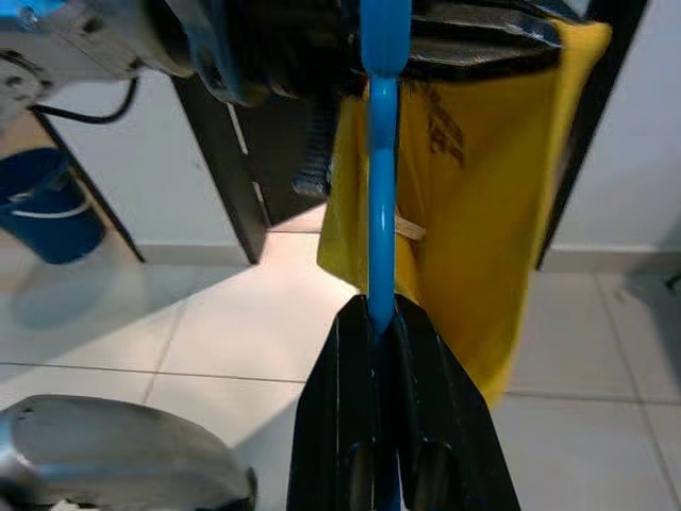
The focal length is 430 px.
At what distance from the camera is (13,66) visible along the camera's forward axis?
17.8cm

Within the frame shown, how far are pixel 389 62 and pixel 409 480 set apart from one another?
0.253ft

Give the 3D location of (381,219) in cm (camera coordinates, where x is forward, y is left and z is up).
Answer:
(9.1, -0.9, 0.6)

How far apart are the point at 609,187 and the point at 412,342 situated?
3.232ft

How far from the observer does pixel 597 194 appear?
89.9cm

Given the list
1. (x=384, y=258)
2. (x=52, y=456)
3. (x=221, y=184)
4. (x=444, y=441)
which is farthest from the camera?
(x=221, y=184)

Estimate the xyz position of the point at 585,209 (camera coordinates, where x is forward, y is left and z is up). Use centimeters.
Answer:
(92.5, -53.3, 8.6)

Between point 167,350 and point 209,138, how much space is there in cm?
50.1

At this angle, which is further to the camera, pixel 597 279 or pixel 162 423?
pixel 597 279

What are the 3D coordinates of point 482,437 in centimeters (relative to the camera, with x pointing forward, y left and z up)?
(6.6, -2.2, -2.9)

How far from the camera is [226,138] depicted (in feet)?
3.18

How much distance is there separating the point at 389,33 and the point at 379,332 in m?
0.06

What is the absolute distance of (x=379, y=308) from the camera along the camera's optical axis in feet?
0.29

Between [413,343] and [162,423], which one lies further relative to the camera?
[162,423]

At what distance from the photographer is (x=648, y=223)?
0.92m

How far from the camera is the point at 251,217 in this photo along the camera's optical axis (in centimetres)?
111.8

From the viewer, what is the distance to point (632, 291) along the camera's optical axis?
0.98 m

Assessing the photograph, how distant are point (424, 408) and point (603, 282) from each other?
1.11 m

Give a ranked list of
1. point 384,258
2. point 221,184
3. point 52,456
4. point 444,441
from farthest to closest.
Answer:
1. point 221,184
2. point 52,456
3. point 384,258
4. point 444,441

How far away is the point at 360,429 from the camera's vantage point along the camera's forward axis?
0.07 m

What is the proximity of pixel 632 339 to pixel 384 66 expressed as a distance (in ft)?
3.49

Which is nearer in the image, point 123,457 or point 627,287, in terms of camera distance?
point 123,457

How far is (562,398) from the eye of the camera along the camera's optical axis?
0.87 metres
